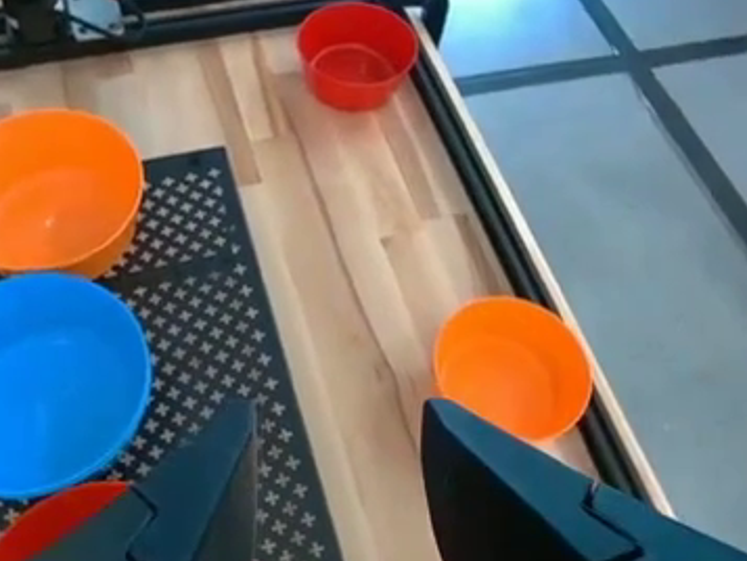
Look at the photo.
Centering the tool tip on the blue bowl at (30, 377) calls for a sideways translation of sixteen centimetres left.
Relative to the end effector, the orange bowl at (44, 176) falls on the left.
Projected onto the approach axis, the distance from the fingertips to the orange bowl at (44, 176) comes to thirty-five centimetres.
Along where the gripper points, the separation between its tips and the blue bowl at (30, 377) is twenty-five centimetres.
